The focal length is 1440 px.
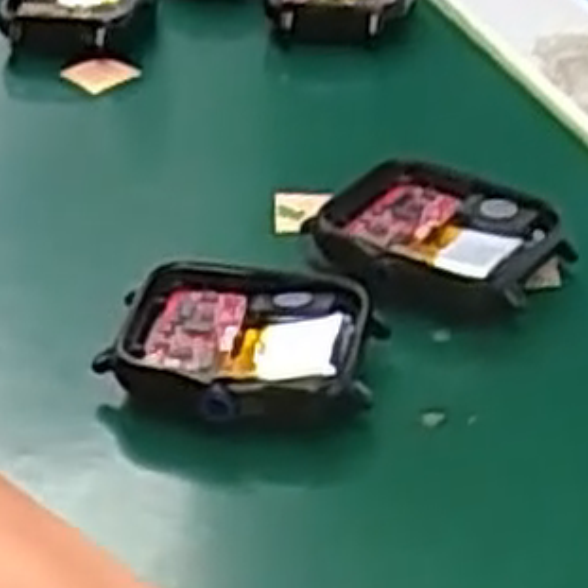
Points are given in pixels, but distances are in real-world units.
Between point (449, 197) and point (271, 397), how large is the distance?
0.076 meters

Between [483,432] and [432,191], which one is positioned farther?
[432,191]

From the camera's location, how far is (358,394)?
0.250 meters

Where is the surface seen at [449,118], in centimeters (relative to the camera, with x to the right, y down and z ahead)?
(3.9, -4.4, 38.0)

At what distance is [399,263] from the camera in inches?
11.06

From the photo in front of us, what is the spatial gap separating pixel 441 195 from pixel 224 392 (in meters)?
0.080

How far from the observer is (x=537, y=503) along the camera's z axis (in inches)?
9.58

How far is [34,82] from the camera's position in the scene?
367mm

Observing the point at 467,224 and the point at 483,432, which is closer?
the point at 483,432

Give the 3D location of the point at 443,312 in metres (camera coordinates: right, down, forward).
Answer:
(0.028, 0.004, 0.278)

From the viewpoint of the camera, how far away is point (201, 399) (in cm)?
24.5

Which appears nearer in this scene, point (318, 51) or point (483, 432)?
point (483, 432)

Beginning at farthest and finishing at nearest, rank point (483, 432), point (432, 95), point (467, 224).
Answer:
point (432, 95)
point (467, 224)
point (483, 432)

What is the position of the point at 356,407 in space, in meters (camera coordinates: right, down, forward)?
(0.011, 0.020, 0.250)

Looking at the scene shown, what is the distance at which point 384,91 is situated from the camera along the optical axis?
389mm

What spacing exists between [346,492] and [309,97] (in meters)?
0.171

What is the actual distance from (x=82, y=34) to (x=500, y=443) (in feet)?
0.575

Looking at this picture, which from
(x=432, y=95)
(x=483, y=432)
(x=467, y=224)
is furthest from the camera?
(x=432, y=95)

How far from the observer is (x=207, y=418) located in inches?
9.69

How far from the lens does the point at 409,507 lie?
245mm

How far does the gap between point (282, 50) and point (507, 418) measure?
160 millimetres

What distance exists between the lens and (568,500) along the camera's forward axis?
243mm
